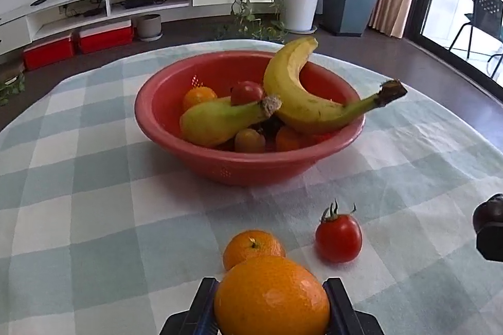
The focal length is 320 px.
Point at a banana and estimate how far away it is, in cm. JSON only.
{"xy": [207, 124], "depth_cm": 20.6}
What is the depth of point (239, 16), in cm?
169.5
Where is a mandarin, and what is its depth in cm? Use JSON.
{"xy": [270, 303], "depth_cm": 9.9}
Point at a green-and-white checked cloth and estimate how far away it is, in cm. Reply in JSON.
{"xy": [75, 233], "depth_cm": 21.7}
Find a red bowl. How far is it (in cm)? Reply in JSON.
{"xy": [153, 96], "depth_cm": 26.2}
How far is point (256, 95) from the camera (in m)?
0.266
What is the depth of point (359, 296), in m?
0.207
